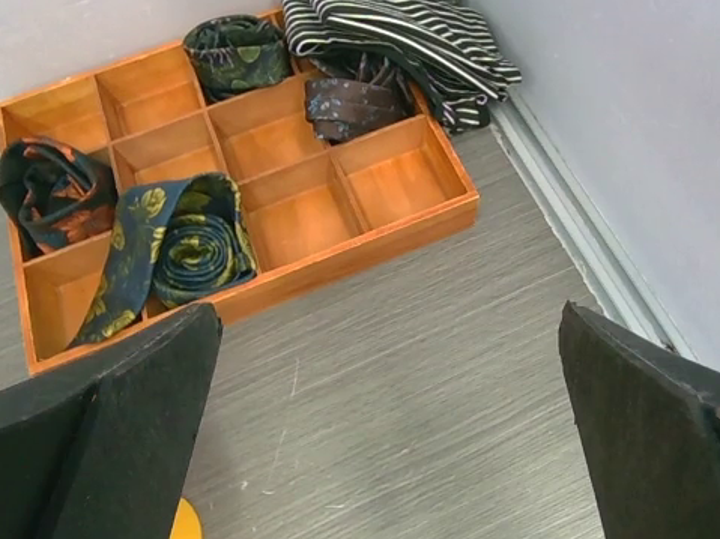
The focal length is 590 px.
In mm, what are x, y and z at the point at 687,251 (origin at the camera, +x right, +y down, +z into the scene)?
(237, -13, 411)

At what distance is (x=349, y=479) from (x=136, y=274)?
0.210 meters

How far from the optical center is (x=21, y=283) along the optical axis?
17.83 inches

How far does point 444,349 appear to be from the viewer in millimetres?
448

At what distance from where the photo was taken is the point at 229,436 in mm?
439

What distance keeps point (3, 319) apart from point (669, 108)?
0.529 meters

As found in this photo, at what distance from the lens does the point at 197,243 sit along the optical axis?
460 mm

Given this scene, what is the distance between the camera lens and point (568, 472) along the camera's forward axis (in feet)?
1.326

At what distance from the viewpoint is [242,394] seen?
0.450 metres

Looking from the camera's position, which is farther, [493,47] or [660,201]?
[493,47]

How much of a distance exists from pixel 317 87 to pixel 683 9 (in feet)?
0.843

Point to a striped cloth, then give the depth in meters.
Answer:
(390, 23), 0.458 meters

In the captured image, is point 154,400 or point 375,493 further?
point 375,493

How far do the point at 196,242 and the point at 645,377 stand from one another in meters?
0.404

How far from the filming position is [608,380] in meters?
0.114

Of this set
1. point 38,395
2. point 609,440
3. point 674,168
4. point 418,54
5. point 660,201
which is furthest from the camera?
point 418,54

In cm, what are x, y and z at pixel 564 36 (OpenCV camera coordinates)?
(16.5, -18.8, 46.0)

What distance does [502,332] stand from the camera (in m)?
0.448
